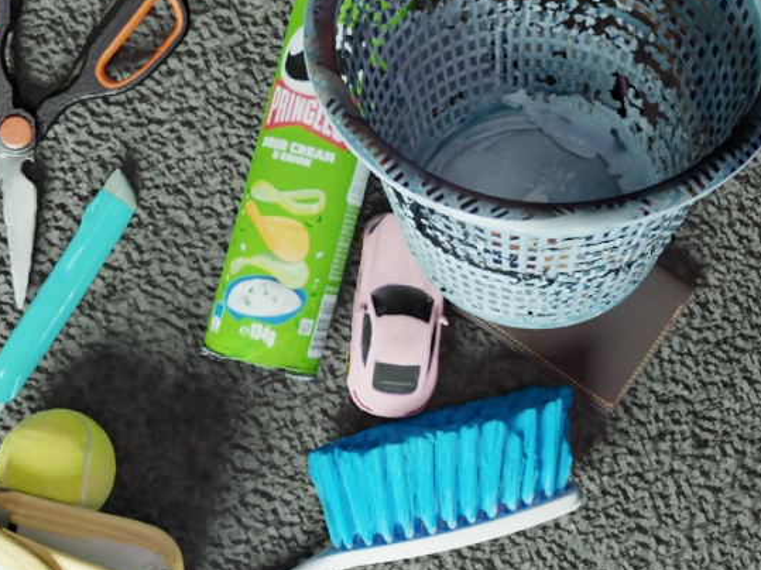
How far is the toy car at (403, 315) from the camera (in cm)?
76.5
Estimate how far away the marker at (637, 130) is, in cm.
79.3
